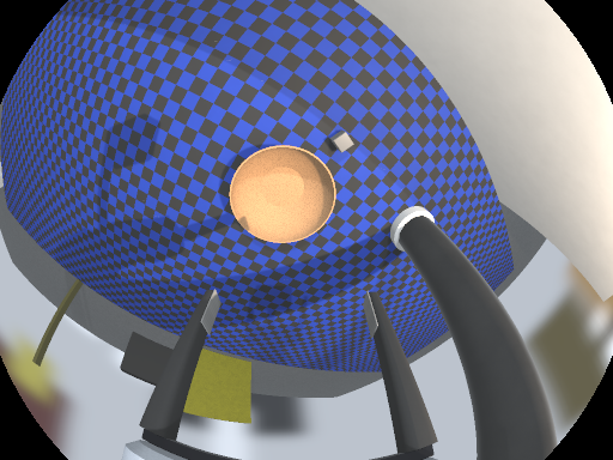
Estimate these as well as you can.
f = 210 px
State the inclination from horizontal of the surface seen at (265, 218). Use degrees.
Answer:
42°
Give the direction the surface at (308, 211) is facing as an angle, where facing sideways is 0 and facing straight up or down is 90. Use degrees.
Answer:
49°
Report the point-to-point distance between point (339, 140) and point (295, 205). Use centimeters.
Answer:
11.4 centimeters
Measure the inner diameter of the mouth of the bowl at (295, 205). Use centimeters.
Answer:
13.0 centimeters
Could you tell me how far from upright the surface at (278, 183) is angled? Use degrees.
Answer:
90°
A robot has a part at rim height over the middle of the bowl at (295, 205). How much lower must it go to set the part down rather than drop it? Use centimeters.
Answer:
4.0 centimeters
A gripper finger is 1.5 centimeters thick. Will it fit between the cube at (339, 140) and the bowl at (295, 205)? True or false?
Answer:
True
